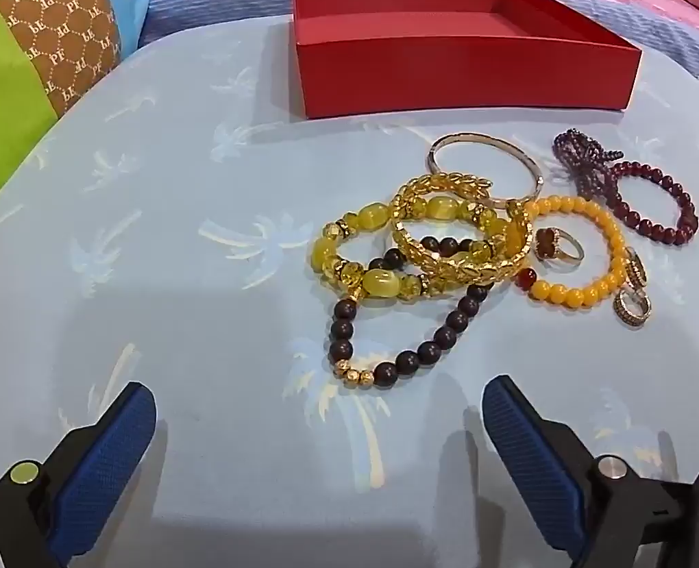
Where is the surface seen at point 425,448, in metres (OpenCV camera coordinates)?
(0.024, 0.051, 0.123)

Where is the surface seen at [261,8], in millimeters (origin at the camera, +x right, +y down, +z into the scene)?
(-105, -344, 438)

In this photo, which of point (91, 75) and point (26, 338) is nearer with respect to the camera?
point (26, 338)

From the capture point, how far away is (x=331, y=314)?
15.6 centimetres

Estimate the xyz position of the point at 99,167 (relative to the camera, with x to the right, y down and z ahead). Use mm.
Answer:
(-158, -73, 226)

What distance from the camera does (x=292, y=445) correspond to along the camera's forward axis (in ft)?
0.408

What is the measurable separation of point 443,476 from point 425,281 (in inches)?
2.76

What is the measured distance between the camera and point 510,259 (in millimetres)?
148

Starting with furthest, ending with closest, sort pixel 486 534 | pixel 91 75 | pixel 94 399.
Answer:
pixel 91 75
pixel 94 399
pixel 486 534

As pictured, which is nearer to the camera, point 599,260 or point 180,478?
point 180,478

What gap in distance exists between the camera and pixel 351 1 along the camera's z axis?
0.372 metres

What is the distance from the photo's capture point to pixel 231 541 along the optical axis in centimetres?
10.5

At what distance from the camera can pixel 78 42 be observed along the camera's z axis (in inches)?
11.71

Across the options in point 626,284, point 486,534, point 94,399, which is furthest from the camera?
point 626,284

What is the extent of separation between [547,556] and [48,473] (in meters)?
0.132

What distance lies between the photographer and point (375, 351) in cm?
14.5

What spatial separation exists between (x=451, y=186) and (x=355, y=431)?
0.374ft

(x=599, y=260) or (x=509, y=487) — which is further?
(x=599, y=260)

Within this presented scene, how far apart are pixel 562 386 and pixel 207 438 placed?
0.398ft

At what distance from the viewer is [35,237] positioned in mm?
188

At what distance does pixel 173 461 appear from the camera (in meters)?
0.120

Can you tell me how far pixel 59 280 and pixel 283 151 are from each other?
13.7cm

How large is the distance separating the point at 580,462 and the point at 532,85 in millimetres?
237
